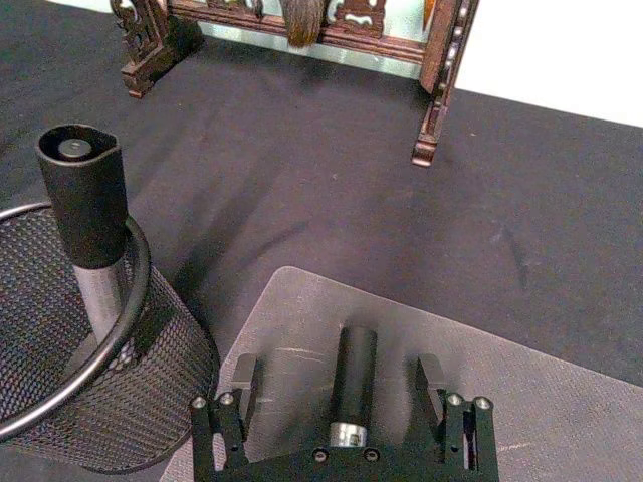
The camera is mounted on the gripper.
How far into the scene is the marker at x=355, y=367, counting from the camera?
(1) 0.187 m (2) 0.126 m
1
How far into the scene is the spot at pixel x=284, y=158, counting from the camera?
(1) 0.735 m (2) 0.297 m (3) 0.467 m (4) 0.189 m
2
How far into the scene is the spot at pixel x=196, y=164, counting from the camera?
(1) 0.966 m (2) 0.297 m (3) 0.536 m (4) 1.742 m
2
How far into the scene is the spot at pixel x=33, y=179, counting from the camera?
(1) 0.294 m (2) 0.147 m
1
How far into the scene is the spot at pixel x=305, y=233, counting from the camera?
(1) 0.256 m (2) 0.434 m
1
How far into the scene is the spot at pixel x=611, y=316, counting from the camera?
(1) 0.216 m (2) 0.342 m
1
